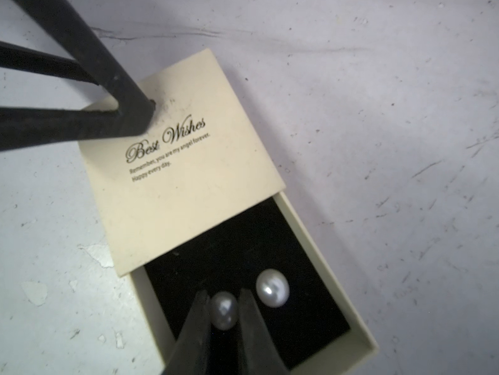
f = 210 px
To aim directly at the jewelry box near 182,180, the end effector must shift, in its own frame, up.
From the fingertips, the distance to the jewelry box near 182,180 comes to 5.5 cm.
